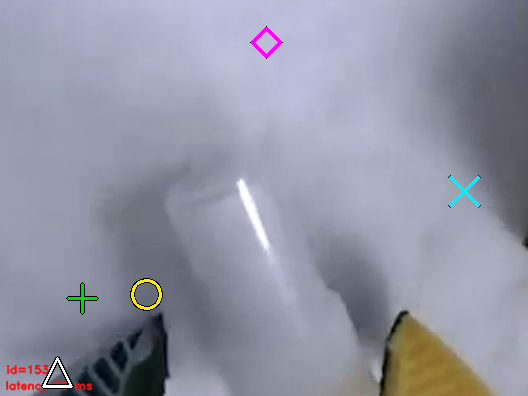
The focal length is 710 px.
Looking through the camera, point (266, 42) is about 124 mm away.
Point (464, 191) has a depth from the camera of 136 mm.
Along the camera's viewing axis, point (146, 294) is 125 mm out.
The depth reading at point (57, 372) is 123 mm.
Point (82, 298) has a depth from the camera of 122 mm.
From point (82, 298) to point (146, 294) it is 11 mm.
